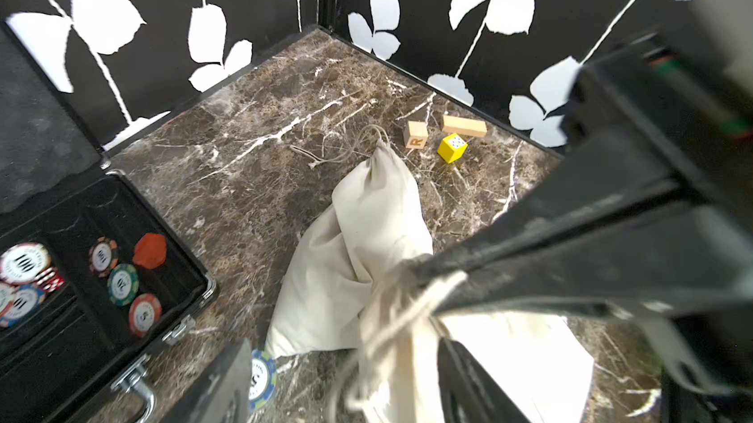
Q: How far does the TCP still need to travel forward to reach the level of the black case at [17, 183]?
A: 22.1 cm
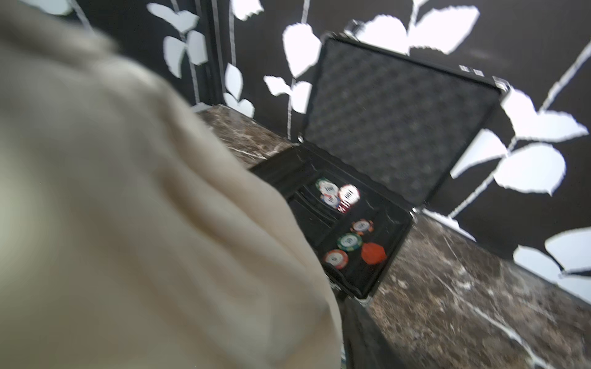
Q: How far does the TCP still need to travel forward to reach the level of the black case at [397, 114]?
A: 31.0 cm
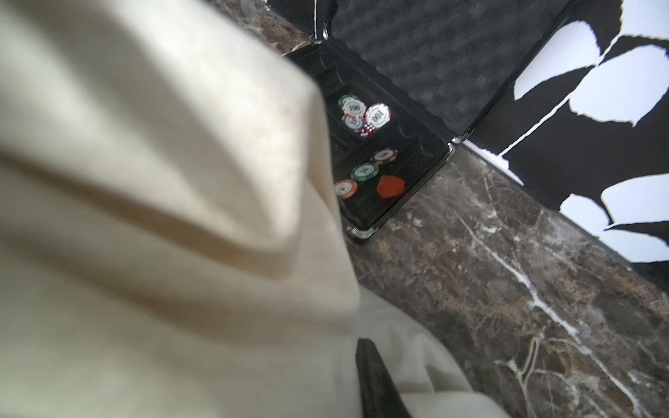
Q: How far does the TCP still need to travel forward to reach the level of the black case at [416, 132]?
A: 31.4 cm
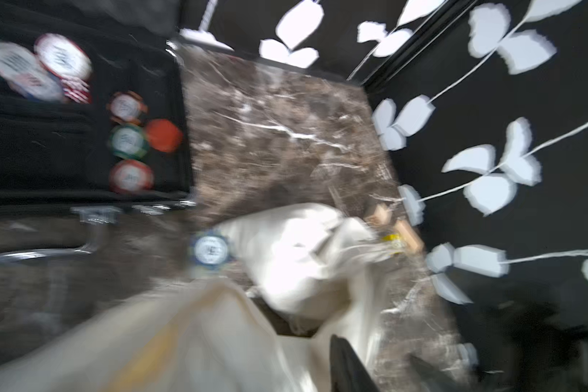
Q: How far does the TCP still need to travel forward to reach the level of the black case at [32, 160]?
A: 17.3 cm
